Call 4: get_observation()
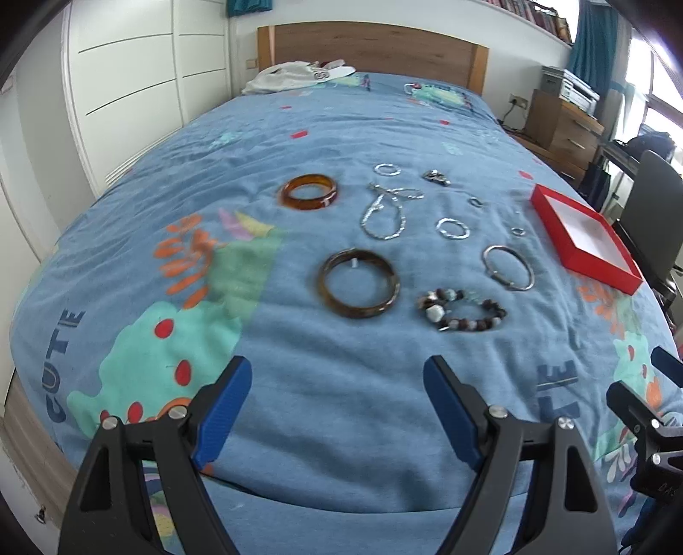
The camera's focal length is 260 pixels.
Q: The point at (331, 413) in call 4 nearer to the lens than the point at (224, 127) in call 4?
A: yes
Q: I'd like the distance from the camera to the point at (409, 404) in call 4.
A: 16.7 centimeters
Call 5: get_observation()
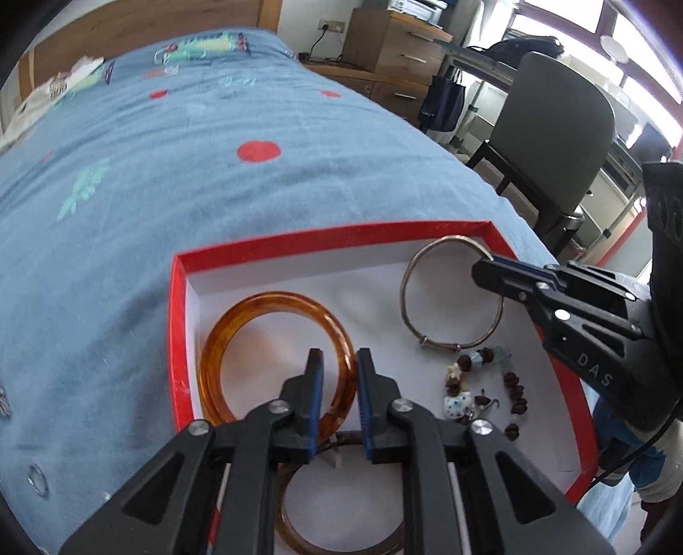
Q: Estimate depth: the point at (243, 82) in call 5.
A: 38.6 centimeters
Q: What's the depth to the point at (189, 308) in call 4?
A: 22.2 centimeters
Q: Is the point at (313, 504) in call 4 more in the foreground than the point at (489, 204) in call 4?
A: yes
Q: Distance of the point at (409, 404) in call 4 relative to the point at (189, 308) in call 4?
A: 21.0 centimeters
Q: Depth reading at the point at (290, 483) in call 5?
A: 9.1 centimeters
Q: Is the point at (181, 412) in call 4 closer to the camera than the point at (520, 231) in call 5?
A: yes
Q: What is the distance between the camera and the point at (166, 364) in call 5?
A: 10.6 centimeters
